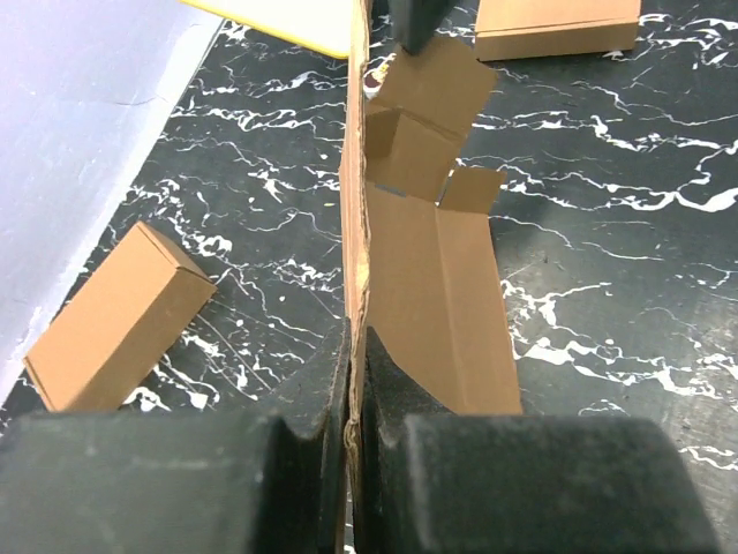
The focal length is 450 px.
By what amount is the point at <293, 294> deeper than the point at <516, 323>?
8.0 centimetres.

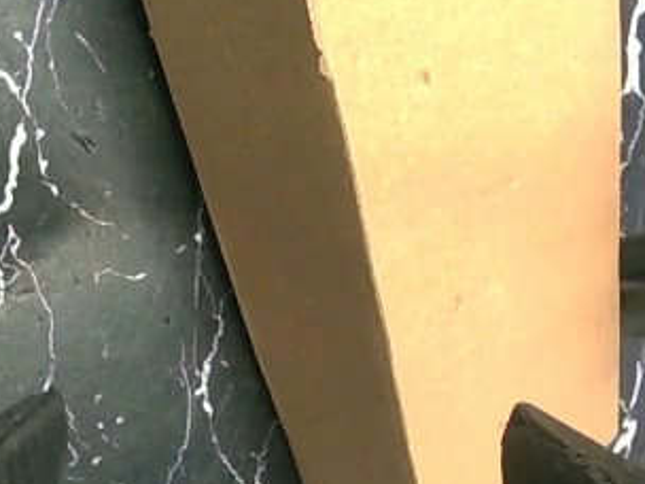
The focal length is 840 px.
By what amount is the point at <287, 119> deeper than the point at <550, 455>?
3.7 centimetres.

